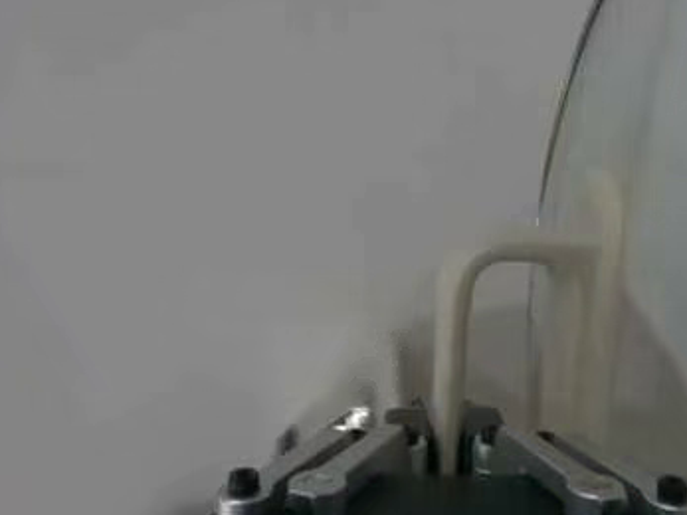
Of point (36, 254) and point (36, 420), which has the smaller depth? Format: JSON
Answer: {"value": "point (36, 254)"}
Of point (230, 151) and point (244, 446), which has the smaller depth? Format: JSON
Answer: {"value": "point (230, 151)"}
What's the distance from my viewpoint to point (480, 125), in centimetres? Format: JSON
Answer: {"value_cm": 49}
